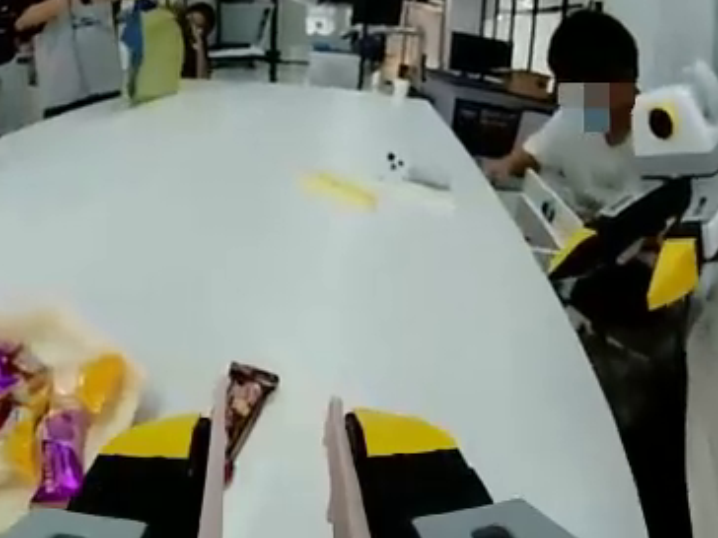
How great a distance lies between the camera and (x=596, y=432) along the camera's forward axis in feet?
0.96

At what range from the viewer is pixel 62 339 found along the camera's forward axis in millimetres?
267

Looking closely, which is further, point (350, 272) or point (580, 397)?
point (350, 272)

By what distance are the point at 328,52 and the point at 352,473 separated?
5482mm

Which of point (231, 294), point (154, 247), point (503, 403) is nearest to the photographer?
point (503, 403)

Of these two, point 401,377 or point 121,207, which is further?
point 121,207

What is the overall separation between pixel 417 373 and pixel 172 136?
76.2cm

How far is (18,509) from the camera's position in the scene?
15.0 cm

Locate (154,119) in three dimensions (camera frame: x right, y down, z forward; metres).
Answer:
(-0.527, -0.392, 0.950)

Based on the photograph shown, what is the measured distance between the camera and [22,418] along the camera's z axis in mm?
192

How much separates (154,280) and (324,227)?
230 mm

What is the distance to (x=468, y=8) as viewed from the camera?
5.75 meters

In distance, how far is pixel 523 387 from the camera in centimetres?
33.4

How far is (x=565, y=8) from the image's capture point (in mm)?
3947

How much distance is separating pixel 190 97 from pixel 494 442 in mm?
1390

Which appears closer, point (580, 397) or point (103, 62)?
point (580, 397)

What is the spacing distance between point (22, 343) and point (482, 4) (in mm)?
7450

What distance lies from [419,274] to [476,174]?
450mm

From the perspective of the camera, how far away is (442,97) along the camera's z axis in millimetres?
3047

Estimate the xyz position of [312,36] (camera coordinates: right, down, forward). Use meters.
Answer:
(-0.536, -3.246, 5.205)

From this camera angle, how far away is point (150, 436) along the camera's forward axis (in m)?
0.09

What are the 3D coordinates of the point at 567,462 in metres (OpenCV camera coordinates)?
(0.165, 0.147, 0.266)

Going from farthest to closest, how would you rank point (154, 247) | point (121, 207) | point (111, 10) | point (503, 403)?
1. point (111, 10)
2. point (121, 207)
3. point (154, 247)
4. point (503, 403)
